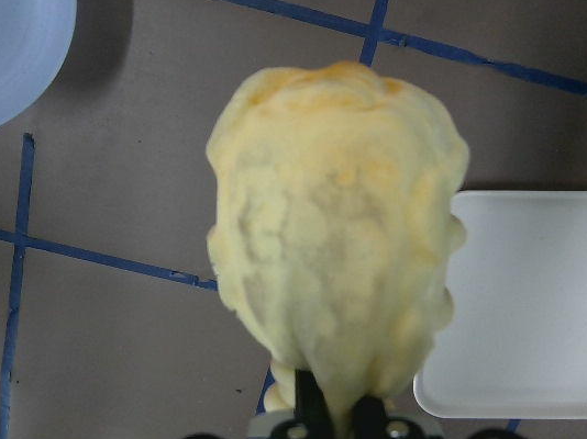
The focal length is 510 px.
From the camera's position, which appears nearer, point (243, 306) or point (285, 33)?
point (243, 306)

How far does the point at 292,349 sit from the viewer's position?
0.147 m

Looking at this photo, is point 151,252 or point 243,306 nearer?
point 243,306

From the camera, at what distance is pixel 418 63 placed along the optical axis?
0.385 meters

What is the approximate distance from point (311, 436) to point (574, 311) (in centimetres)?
41.3

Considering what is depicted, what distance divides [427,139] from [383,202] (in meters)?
0.026

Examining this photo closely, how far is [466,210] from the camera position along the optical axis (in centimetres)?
42.0

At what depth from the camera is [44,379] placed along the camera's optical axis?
0.487 meters

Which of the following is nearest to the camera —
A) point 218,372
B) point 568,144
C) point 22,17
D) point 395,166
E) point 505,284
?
point 395,166

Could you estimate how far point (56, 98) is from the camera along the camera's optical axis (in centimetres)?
40.1

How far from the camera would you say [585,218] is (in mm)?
420

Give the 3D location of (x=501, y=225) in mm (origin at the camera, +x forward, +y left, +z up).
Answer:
(424, -173, -5)

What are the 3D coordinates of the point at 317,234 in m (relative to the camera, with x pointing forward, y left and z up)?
(0.138, -0.006, -0.004)

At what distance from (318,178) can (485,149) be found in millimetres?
307

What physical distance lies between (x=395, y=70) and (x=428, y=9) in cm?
4.9

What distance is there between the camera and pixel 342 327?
5.45 inches

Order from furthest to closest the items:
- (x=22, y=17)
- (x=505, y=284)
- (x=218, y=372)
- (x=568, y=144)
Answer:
(x=218, y=372) → (x=505, y=284) → (x=568, y=144) → (x=22, y=17)

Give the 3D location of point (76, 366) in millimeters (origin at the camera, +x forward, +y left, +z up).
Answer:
(481, 203, -137)

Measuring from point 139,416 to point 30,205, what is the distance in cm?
22.4

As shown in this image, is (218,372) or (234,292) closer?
(234,292)

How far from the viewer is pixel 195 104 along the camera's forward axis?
0.399 m

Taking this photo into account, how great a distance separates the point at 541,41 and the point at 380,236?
0.321 m

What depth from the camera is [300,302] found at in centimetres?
14.1
